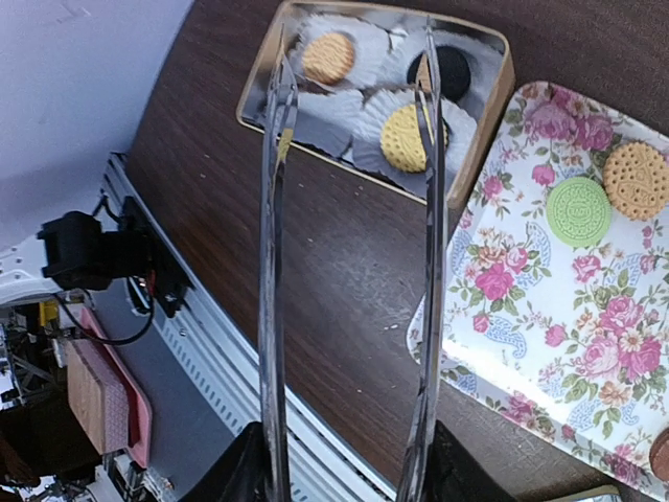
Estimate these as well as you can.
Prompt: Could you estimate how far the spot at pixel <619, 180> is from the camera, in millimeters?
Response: approximately 167 mm

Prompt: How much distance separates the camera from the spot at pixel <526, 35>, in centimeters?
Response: approximately 19.9 cm

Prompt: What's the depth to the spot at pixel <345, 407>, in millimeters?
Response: approximately 299 mm

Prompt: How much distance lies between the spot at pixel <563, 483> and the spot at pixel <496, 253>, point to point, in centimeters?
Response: approximately 19.7 cm

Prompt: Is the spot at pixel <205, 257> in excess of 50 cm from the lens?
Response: no

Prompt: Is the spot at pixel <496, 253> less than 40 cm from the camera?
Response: yes

